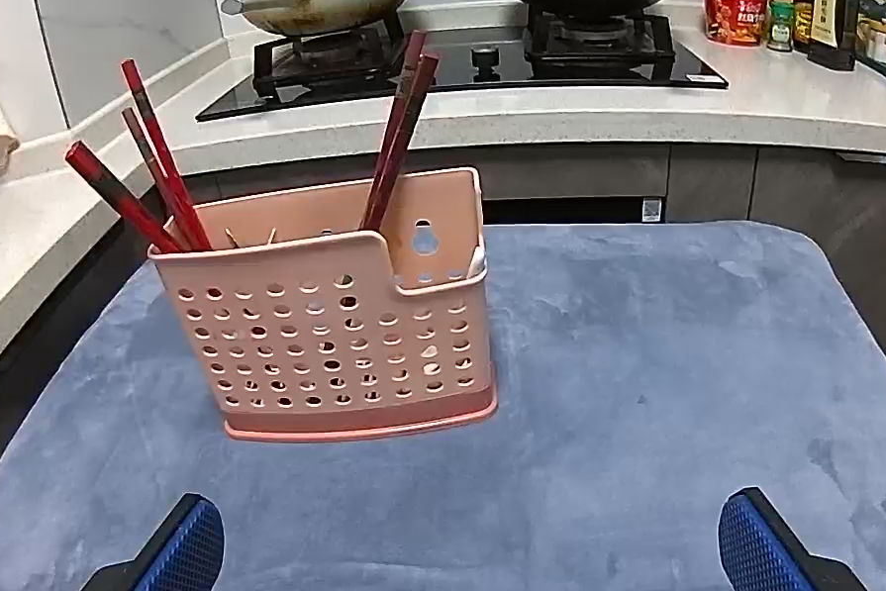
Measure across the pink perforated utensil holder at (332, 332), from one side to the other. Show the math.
True size ≈ 15.9 cm
Edge pixels: (310, 187), (342, 439)
Apparent size = √((342 − 310)² + (439 − 187)²) = 254 px
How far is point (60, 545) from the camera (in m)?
0.322
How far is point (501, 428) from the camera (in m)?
0.383
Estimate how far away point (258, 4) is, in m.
0.791
